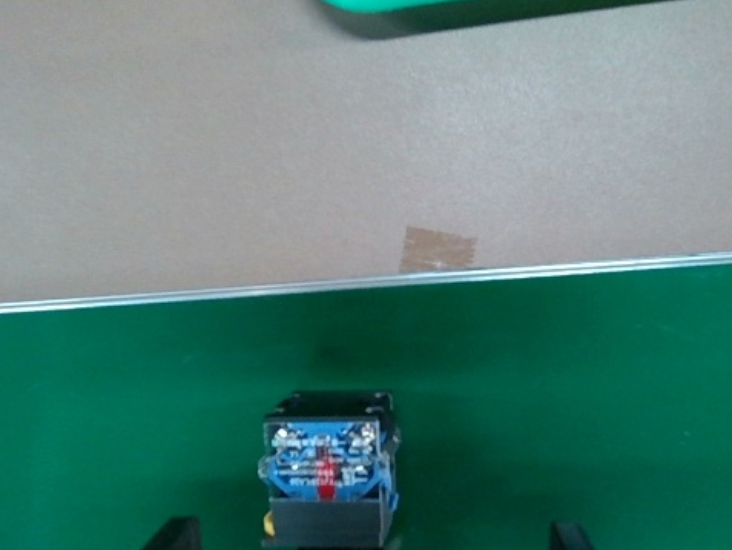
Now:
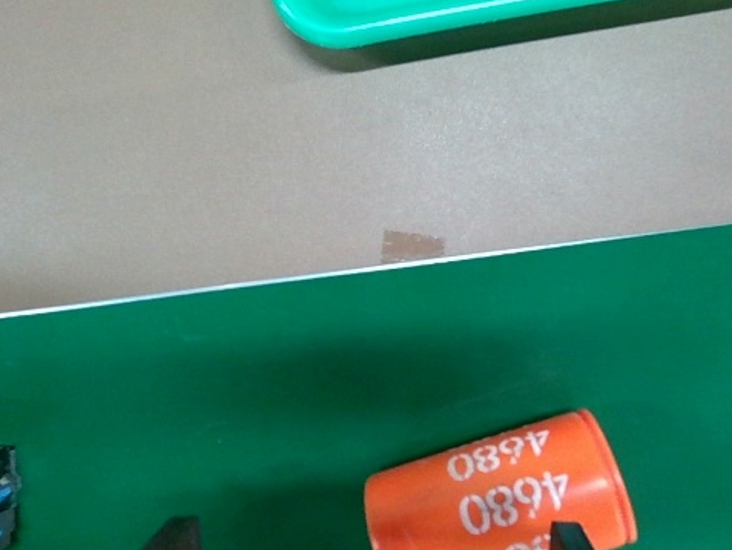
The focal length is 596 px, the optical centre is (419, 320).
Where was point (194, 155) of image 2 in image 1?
[195, 130]
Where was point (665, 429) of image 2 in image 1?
[723, 491]
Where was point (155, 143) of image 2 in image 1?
[152, 114]
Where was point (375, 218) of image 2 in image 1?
[397, 212]
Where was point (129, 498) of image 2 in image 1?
[107, 524]
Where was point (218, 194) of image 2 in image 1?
[221, 175]
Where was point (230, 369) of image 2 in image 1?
[222, 390]
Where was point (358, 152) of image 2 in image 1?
[381, 135]
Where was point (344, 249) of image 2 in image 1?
[360, 245]
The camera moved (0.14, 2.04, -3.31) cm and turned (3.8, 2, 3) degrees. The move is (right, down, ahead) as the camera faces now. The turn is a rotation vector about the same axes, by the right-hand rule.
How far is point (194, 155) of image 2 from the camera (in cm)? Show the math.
Same point in image 1: (195, 130)
Lens distortion: small
Without the rotation = (195, 130) rotated by (-3.8, -2, -3) degrees = (167, 183)
Shift in y = 183 − 155 = 28 px
Pixels from centre = 183 − 320 = -137 px
Depth = (focal length × move down − pixels from centre × move ahead) ÷ shift = (596 × 2.04 − (-137) × (-3.31)) ÷ 28 = (1215.84 − 453.47) ÷ 28 = 762.37 ÷ 28 = 27.2 cm
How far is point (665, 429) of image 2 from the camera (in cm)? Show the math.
Same point in image 1: (723, 491)
Lens distortion: small
Without the rotation = (723, 491) rotated by (-3.8, -2, -3) degrees = (713, 515)
Shift in y = 515 − 429 = 86 px
Pixels from centre = 515 − 320 = 195 px
Depth = (focal length × move down − pixels from centre × move ahead) ÷ shift = (596 × 2.04 − 195 × (-3.31)) ÷ 86 = (1215.84 − (-645.45)) ÷ 86 = 1861.29 ÷ 86 = 21.6 cm
